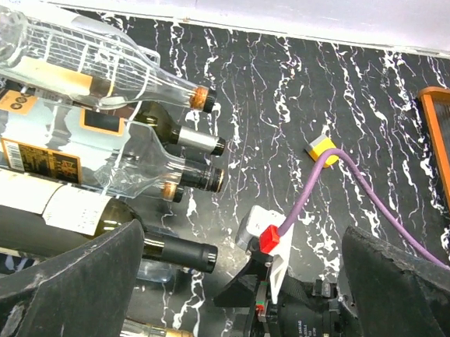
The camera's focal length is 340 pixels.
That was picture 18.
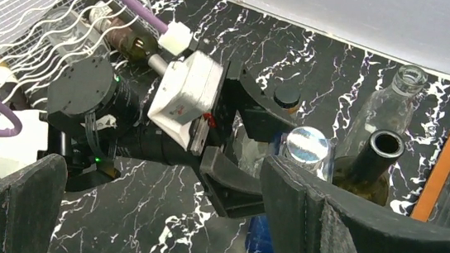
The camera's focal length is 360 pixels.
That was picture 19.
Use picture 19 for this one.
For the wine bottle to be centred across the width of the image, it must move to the left.
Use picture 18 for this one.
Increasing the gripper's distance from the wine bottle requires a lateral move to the right.
